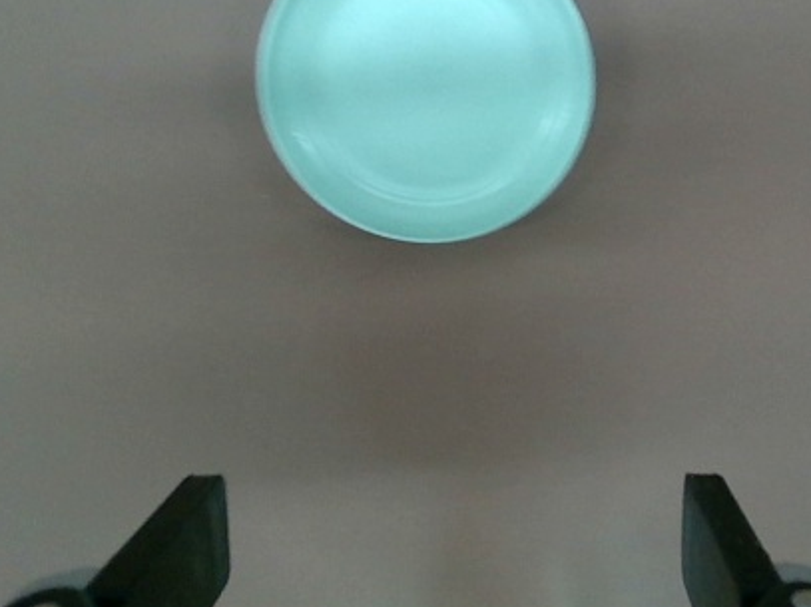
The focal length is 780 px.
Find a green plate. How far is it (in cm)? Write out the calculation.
Position in the image: (425, 78)
Edges: (256, 79), (594, 79)
Span in the image = 594 - 256 = 338 px
Physical span ≈ 19.9 cm
Depth = focal length × physical span / span in the image = 780 × 19.9 / 338 = 45.9 cm
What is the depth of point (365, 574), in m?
0.60
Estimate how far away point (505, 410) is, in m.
0.56
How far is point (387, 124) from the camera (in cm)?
48.3
